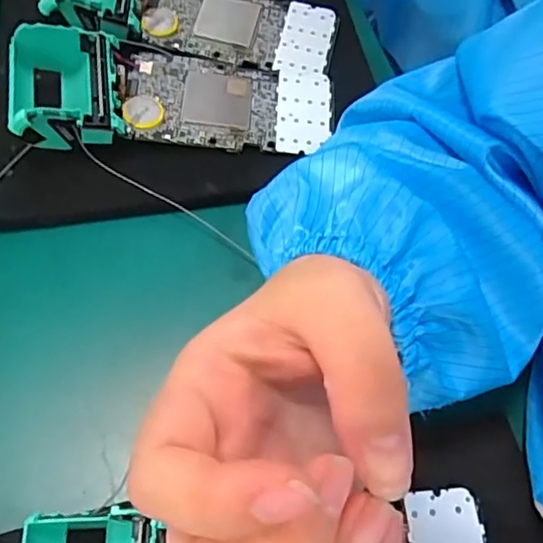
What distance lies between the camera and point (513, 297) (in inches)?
9.62

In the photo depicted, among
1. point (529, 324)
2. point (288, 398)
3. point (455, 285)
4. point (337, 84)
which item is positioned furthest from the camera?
point (337, 84)

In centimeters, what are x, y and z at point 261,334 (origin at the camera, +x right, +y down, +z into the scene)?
(-0.3, 1.8, 16.1)

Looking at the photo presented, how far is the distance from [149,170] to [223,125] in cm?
5.4

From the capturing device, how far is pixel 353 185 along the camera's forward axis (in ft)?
0.730

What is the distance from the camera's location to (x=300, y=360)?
0.520 ft

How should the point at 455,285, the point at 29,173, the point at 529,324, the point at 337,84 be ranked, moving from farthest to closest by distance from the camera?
the point at 337,84
the point at 29,173
the point at 529,324
the point at 455,285

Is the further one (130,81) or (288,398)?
(130,81)

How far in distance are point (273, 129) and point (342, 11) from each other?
12.4 cm

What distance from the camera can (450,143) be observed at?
0.899 feet

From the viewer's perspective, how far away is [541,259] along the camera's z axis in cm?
24.0

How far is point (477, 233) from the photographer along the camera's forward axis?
241 millimetres

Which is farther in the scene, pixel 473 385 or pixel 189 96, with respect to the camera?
pixel 189 96

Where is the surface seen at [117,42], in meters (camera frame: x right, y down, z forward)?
(-0.096, -0.142, 0.357)

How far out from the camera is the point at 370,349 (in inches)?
5.45

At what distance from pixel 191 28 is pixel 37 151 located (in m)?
0.134

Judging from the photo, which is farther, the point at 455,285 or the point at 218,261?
the point at 218,261

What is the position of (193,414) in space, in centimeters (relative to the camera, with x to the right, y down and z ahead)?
(-1.9, 3.4, 13.6)

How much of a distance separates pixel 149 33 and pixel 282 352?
0.303 m

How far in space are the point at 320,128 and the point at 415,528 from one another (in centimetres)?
23.4

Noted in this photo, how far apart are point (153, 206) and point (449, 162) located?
171 mm

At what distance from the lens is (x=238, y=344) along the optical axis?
0.158 metres

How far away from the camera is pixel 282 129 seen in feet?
1.190
